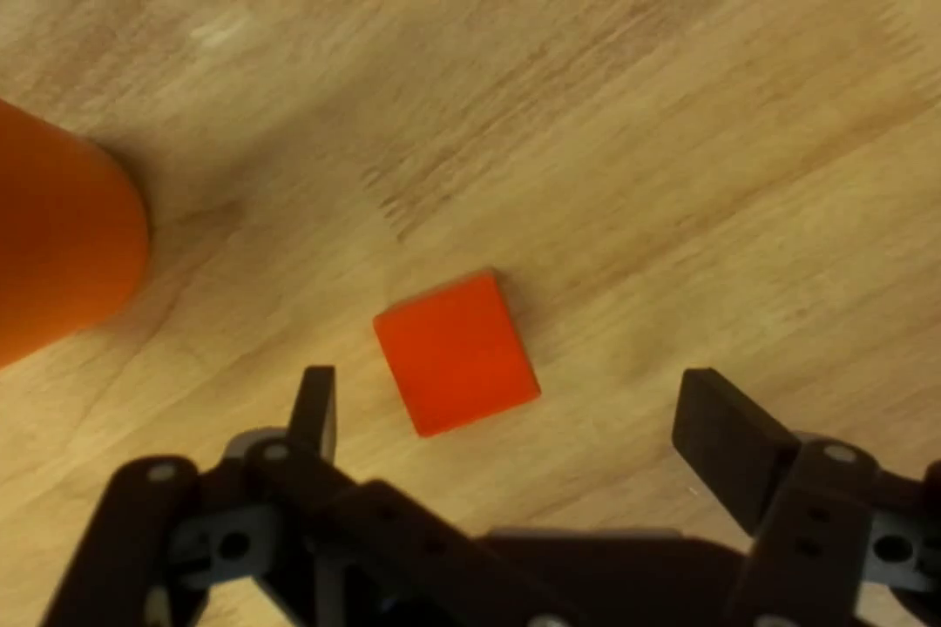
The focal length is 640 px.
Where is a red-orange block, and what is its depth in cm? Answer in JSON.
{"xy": [455, 353], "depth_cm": 15.5}
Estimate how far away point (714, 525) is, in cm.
18.0
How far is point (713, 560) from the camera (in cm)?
9.1
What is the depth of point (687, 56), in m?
0.164
